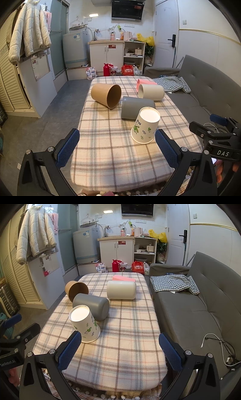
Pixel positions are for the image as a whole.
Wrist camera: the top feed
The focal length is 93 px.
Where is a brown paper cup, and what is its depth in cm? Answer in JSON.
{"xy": [106, 95], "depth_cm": 29.1}
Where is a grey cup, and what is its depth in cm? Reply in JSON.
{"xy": [136, 107], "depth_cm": 25.8}
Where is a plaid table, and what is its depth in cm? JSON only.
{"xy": [114, 150], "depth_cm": 21.1}
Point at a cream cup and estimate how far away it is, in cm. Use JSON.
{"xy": [151, 92], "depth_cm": 34.2}
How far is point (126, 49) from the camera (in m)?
1.862
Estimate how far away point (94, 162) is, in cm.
18.1
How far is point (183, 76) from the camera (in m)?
0.959
